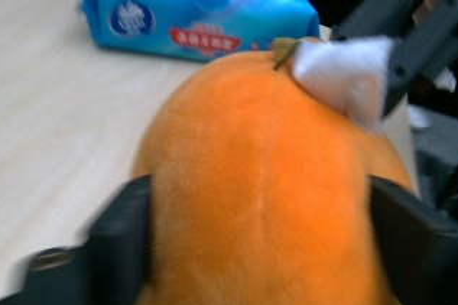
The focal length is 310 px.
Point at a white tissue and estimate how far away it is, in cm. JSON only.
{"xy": [338, 70], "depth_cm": 8.9}
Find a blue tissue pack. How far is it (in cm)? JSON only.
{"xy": [189, 29], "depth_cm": 26.3}
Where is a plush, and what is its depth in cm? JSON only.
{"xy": [268, 278], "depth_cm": 6.4}
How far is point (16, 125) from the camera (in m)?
0.200
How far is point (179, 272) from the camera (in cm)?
7.0
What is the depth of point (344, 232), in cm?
7.3
